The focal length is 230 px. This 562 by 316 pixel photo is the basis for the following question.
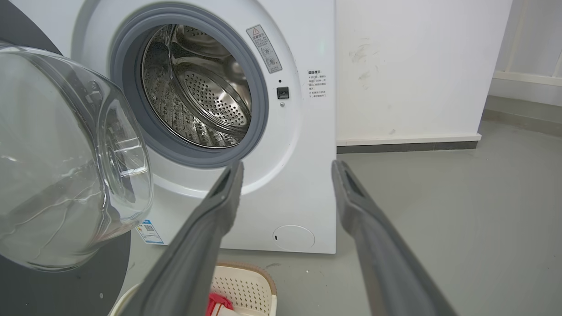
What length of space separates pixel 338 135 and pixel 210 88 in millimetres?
615

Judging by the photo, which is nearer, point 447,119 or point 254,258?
point 254,258

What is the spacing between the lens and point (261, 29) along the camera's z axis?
0.37 meters

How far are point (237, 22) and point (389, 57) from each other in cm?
73.1

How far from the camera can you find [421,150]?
105.8 cm

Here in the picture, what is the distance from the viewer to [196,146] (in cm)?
60.6

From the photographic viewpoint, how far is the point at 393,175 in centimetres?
93.8

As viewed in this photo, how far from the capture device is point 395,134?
1038 mm

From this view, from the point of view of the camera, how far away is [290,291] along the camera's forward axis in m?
0.59

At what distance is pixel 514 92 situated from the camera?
1171 mm

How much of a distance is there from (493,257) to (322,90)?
66.6cm

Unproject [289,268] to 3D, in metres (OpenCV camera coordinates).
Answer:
(0.024, 0.316, 0.646)

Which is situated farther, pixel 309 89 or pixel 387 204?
pixel 387 204

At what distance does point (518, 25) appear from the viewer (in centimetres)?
99.1

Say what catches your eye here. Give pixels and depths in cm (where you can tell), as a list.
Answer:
- white wall (422, 61): 86.5 cm
- glass bowl (61, 165)

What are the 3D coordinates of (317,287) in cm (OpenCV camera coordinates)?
(9.5, 34.1, 59.1)

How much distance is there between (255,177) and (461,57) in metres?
0.93

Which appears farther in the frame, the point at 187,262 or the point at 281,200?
the point at 281,200
